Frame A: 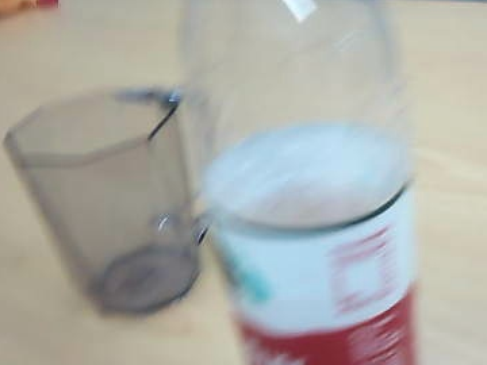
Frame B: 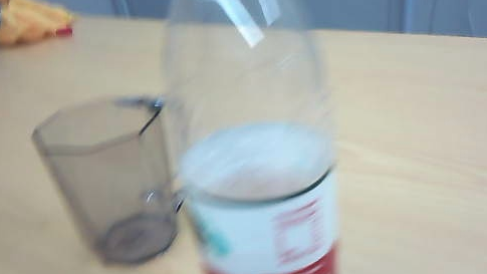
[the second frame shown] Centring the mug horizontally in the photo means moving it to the right.
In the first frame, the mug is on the left.
